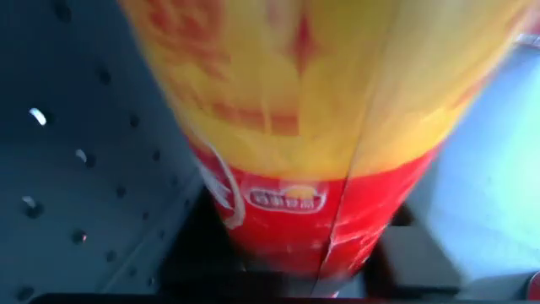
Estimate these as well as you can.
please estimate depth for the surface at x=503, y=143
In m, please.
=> Maybe 0.246 m.
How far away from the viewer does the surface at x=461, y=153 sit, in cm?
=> It's about 23.9 cm away.
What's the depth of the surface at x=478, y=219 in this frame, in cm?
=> I'd say 20.0 cm.
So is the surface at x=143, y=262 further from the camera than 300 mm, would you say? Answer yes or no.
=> No
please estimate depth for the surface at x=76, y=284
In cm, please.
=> 12.4 cm.
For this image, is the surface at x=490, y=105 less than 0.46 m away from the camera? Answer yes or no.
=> Yes
